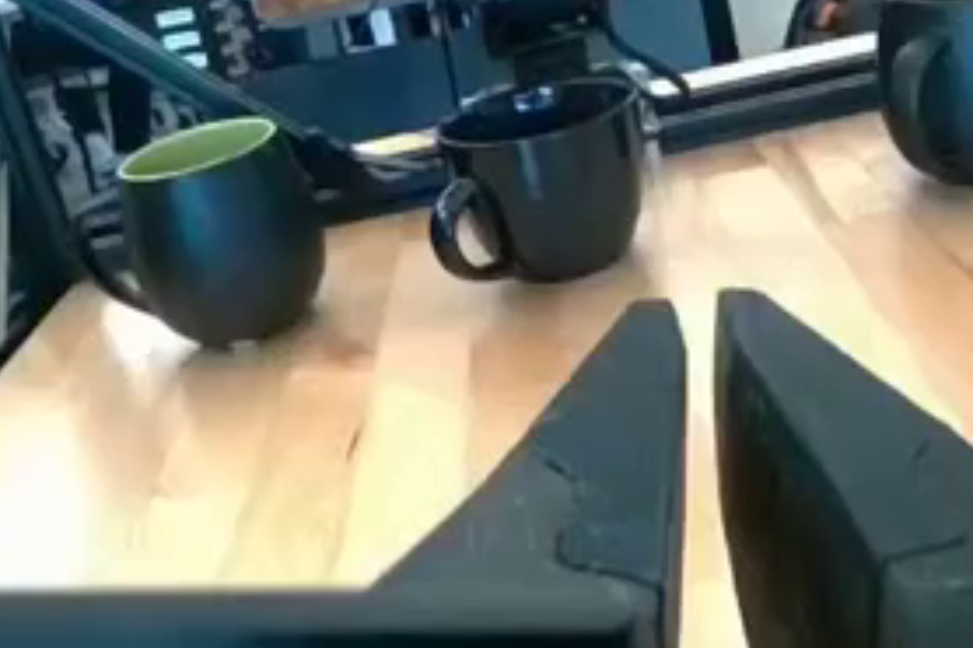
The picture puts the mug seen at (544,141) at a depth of 58.1 centimeters.
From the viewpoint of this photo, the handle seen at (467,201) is 61.1 centimeters away.
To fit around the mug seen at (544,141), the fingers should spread 9.7 centimeters.
